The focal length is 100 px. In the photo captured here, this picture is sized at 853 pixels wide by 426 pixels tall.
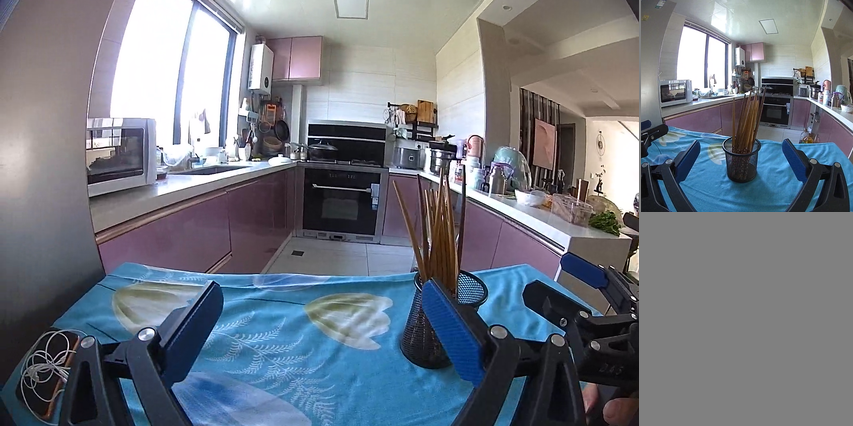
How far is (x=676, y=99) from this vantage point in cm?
82.1

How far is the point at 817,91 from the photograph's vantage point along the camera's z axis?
1.62m

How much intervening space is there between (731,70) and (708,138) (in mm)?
2294

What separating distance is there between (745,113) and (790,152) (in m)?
0.19

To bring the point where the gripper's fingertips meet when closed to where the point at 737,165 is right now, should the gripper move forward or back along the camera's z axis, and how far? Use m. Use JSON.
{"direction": "forward", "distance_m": 0.063}

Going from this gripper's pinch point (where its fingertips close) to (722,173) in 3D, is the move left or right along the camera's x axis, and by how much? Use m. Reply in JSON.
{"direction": "left", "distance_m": 0.058}

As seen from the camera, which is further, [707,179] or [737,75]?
[737,75]

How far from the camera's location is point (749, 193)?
0.527ft

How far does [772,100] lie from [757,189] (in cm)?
226.7

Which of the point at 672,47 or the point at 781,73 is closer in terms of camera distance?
the point at 672,47

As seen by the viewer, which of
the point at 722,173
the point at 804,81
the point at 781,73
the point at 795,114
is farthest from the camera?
the point at 781,73

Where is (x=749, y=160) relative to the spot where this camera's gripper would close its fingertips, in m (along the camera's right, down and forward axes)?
(0.013, 0.069, 0.064)

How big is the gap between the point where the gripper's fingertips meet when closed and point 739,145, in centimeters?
13.0

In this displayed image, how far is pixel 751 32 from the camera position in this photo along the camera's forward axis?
6.327 feet

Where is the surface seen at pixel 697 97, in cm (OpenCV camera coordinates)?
(-68.6, -13.0, 127.3)

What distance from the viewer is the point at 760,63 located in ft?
9.29

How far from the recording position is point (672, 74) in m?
1.05

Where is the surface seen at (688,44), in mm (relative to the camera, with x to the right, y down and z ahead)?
(-986, -1106, 1288)

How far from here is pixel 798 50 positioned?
2291 mm

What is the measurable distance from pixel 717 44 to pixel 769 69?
1585 mm

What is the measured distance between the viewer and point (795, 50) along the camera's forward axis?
2323 millimetres

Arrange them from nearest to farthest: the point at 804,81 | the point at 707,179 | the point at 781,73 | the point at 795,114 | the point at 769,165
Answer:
1. the point at 707,179
2. the point at 769,165
3. the point at 795,114
4. the point at 804,81
5. the point at 781,73

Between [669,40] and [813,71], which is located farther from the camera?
[813,71]

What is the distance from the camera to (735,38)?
2218mm

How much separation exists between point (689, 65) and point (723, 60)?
1.11 metres

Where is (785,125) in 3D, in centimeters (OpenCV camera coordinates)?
(95.1, 47.1, 229.6)

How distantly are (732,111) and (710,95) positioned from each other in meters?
0.54
